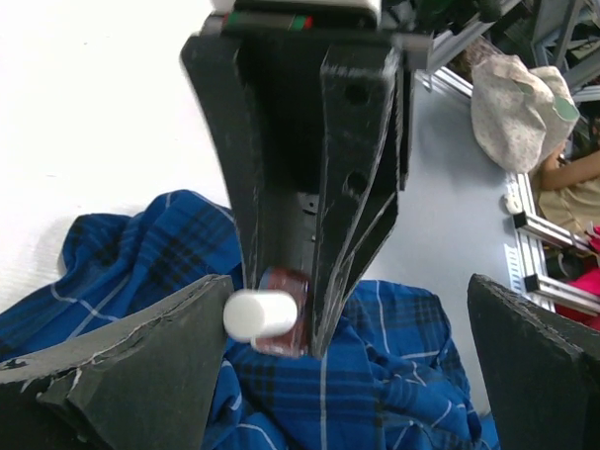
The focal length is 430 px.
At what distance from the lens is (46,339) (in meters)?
0.312

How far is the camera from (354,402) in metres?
0.302

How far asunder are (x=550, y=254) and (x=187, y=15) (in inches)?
29.45

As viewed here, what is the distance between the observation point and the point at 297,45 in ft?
0.459

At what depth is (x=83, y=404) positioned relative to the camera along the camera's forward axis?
0.073 metres

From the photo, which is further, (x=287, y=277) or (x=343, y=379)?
(x=343, y=379)

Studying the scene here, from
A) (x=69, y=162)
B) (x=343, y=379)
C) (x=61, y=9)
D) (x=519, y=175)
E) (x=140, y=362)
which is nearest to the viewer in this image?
(x=140, y=362)

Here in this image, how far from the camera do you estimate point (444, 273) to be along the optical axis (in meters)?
0.616

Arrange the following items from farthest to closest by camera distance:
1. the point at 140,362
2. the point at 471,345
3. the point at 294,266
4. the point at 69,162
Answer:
1. the point at 471,345
2. the point at 69,162
3. the point at 294,266
4. the point at 140,362

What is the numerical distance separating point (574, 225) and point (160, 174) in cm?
140.9

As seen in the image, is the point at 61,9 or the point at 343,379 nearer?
the point at 343,379

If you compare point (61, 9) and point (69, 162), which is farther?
point (61, 9)

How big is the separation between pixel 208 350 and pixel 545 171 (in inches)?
64.62

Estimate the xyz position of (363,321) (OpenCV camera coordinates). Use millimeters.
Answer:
(72, 110, 481)

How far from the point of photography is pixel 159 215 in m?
0.376

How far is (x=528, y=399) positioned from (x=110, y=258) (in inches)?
13.42

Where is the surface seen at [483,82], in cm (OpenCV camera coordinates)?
(34.4, -26.7, 76.9)

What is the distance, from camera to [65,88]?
1.420ft

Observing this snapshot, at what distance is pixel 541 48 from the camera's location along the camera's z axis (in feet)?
8.334

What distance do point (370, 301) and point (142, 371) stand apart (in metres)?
0.426

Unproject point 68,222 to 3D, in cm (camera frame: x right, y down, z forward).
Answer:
(-19.4, -0.2, 38.8)

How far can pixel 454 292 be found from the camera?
611 mm

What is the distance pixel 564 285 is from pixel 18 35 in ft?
2.809
